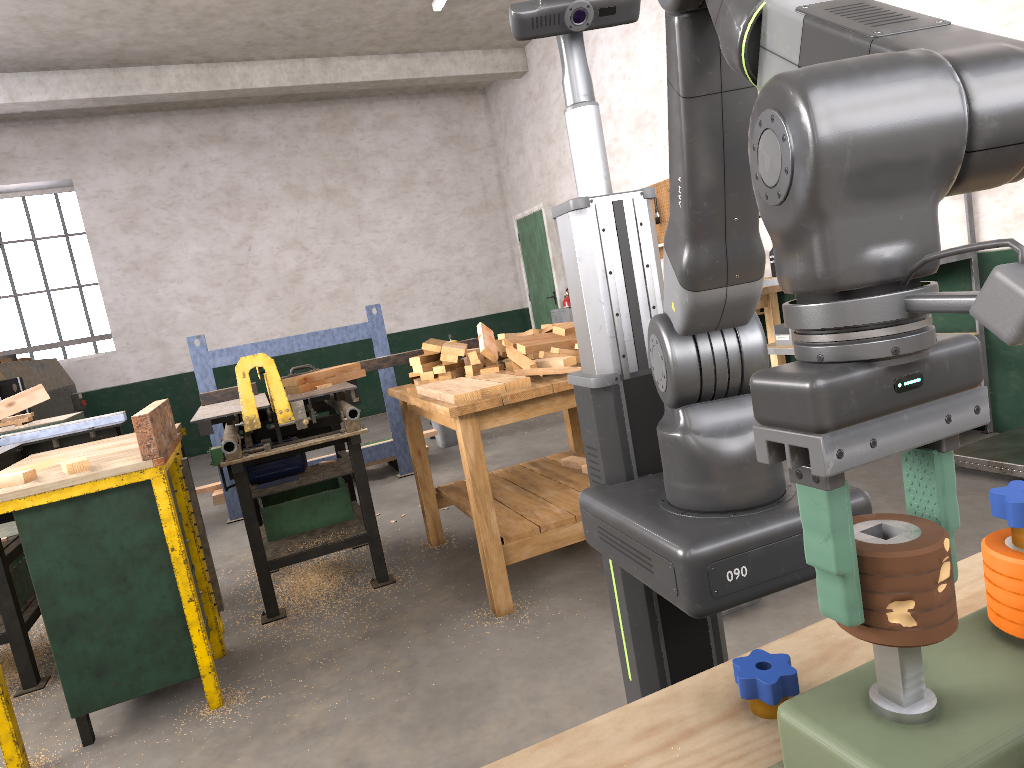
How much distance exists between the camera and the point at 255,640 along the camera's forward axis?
2684mm

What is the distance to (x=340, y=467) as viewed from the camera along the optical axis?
3077 millimetres

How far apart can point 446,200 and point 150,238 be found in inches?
131.82

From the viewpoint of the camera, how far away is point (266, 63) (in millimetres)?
6509

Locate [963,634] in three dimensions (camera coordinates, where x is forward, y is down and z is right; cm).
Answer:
(42.7, 15.5, 27.9)

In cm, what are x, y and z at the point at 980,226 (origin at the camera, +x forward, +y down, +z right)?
(340.1, -77.5, 230.5)

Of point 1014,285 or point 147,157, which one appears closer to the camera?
point 1014,285

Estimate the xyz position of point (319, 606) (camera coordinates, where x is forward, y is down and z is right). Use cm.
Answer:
(290.1, 93.4, -80.8)

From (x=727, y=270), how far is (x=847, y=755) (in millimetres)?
479

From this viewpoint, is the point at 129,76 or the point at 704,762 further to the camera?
the point at 129,76

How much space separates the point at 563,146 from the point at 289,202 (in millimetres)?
3192

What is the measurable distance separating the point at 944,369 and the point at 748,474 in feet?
1.556

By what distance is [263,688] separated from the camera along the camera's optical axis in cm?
230.5

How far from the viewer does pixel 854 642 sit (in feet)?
1.793

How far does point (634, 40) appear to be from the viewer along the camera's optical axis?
5637mm

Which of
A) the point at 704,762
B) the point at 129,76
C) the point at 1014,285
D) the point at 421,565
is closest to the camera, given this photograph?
the point at 1014,285

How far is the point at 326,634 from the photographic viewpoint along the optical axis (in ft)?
8.609

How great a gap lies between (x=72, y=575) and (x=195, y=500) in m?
0.586

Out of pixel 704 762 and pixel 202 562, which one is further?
pixel 202 562

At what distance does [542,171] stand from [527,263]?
3.703 ft

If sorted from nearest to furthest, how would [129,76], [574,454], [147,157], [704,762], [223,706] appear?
[704,762] → [223,706] → [574,454] → [129,76] → [147,157]

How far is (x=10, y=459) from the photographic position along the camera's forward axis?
290.5 cm

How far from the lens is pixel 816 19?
0.417 m
